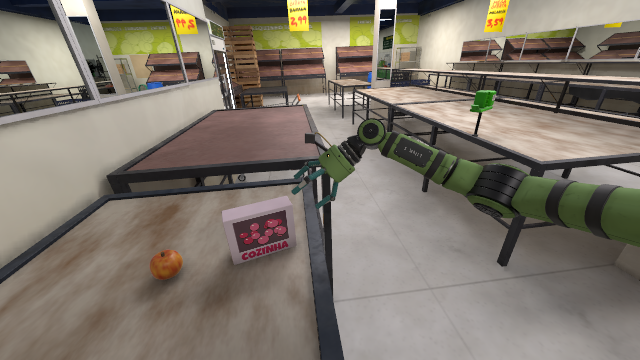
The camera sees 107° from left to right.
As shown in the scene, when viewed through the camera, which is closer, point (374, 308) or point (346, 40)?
point (374, 308)

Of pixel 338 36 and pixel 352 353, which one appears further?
pixel 338 36

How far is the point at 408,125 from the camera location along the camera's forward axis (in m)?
5.53

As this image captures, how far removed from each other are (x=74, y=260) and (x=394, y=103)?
11.789 feet

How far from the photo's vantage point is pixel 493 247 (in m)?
1.92

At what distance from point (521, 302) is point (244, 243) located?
1.78m

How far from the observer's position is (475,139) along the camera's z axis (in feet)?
6.20

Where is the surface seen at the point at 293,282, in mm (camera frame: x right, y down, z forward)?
(-64, 247, 580)

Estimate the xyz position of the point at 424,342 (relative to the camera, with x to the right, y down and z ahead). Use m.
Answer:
(0.566, 0.879, 1.304)

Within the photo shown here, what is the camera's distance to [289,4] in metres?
4.81

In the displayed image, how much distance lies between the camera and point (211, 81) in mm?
2618

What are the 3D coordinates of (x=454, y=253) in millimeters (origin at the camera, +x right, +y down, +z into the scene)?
(1051, 574, 1883)

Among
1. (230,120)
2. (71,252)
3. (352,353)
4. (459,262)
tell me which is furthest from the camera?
(230,120)

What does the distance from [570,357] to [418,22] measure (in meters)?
13.33

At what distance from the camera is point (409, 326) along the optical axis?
138.5 cm

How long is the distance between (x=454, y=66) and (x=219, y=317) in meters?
11.07

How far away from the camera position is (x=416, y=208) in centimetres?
246.7

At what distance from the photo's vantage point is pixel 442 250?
1917 mm

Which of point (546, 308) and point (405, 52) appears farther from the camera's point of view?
point (405, 52)

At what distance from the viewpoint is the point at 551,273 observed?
65.94 inches

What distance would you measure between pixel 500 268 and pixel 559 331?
0.45 metres

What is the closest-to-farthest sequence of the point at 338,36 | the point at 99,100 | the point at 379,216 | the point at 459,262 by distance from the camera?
the point at 99,100, the point at 459,262, the point at 379,216, the point at 338,36

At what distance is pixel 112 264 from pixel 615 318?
2.43m
